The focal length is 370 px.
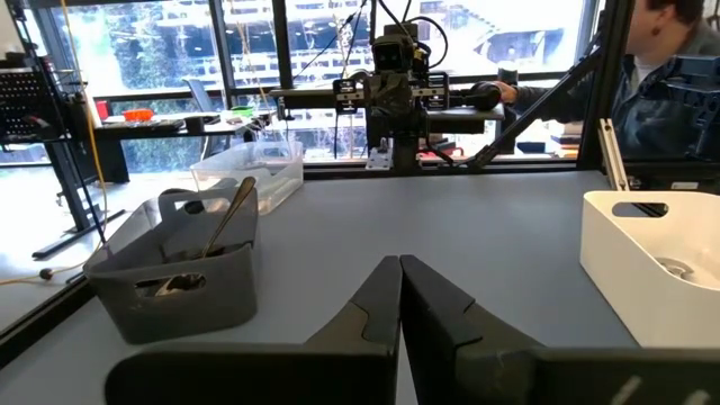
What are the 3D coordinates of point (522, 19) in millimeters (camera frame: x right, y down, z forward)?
(1307, -1534, 2967)

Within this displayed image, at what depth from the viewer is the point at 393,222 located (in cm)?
54.9

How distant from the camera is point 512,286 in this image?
38.7 centimetres

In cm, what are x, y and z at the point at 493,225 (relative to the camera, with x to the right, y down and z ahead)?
(18.7, 2.8, 52.4)

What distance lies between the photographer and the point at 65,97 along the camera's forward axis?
1908mm

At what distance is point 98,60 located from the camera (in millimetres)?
3049

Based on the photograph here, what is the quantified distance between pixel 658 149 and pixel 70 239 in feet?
10.480

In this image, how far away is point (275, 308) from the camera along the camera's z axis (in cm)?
37.2

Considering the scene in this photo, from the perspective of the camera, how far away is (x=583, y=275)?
40.1 centimetres

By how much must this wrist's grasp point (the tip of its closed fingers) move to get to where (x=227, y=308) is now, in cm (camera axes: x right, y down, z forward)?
(-13.7, 7.7, 23.0)

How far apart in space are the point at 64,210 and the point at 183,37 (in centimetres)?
172.9

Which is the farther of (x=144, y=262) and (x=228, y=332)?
(x=144, y=262)

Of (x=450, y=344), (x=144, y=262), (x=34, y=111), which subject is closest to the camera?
(x=450, y=344)

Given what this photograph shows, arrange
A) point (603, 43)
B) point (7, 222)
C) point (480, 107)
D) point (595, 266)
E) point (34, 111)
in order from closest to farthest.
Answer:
point (595, 266) → point (603, 43) → point (480, 107) → point (34, 111) → point (7, 222)

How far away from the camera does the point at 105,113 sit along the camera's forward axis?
8.042 feet

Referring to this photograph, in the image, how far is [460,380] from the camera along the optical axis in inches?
2.26

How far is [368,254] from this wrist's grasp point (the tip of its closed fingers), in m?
0.359

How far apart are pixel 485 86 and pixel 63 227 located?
3.088m

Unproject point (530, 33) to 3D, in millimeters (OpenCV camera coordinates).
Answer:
(1392, -1444, 3012)

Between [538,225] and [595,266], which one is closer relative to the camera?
[595,266]

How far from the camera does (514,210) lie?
1.859ft

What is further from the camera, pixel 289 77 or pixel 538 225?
pixel 289 77

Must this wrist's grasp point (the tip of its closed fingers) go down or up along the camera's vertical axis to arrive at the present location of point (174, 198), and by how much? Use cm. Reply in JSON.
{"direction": "up", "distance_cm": 2.9}

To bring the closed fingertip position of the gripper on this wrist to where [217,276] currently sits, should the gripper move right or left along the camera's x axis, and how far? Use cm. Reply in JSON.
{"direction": "left", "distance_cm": 13.9}

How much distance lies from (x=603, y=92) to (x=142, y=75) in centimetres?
348.7

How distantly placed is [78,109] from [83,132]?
122 millimetres

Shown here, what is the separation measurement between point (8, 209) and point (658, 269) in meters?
4.270
